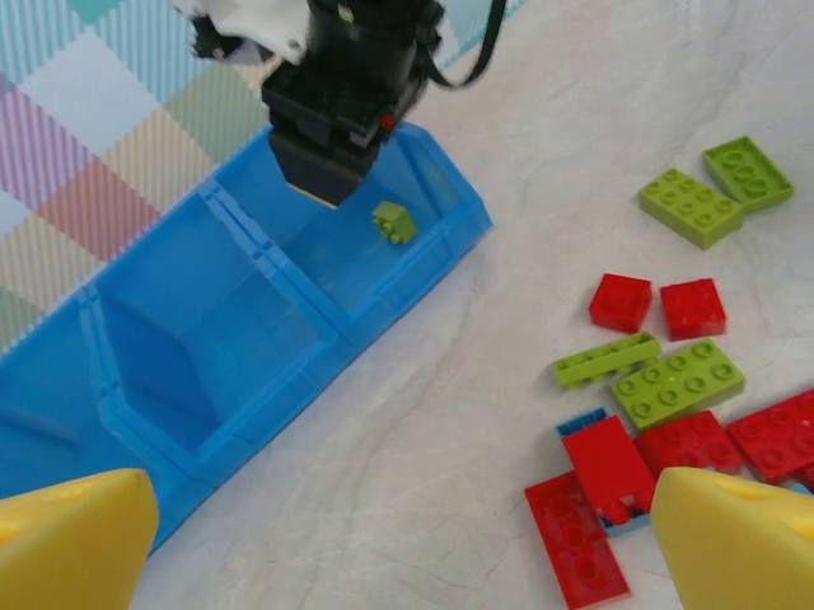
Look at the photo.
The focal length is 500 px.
Q1. In standard image coordinates, is the x value of the lime green lego at (x=677, y=200) greater than half the image width?
A1. Yes

Q2. Would the lime green lego at (x=677, y=200) be in the half of this photo touching the neighbouring image if the neighbour went on the right?
A2. Yes

Q3. Would the red lego at (x=583, y=562) be on the left or right hand side of a person looking over the camera's shoulder?
A3. Right

Q4. Would at least one of these be false in the camera view: 'the red lego at (x=583, y=562) is left of the gripper', 'the gripper is right of the red lego at (x=583, y=562)'?
A4. Yes

